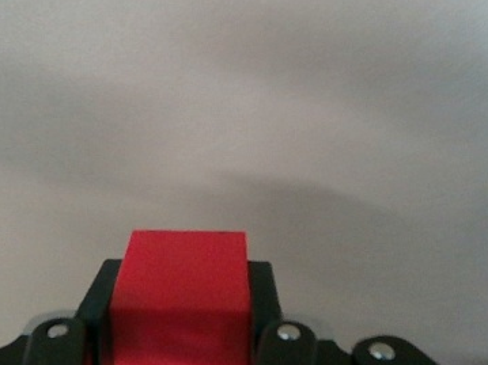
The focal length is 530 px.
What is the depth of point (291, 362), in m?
0.106
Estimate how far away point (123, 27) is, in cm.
22.4
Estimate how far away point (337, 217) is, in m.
0.241
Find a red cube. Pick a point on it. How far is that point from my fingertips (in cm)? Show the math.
Where the fingertips would meet: at (183, 311), depth: about 16.4 cm
Red cube: at (181, 318), depth: about 12.7 cm
Forward = object depth - fingertip depth = 12.7 - 16.4 = -3.7 cm
Right of the fingertips: about 0.2 cm
Down from the fingertips: about -1.2 cm
Distance = sqrt(forward^2 + right^2 + down^2) = sqrt((-3.7)^2 + 0.2^2 + (-1.2)^2) = 3.9 cm
